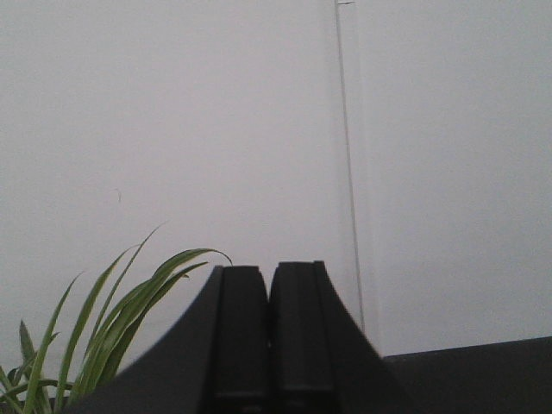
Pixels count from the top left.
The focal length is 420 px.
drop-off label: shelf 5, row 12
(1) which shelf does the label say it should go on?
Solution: the label says shelf 5.
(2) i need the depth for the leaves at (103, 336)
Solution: 0.416 m
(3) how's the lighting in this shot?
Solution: dim, with the gripper mostly in shadow
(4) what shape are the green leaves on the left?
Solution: they're long, narrow and curved, tapering to thin tips.
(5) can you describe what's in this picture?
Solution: a plant with long green leaves sits at the lower left in front of a large pale, plain backdrop. two dark gripper fingers come up from the bottom in the middle, and there's a dark area at the lower right.
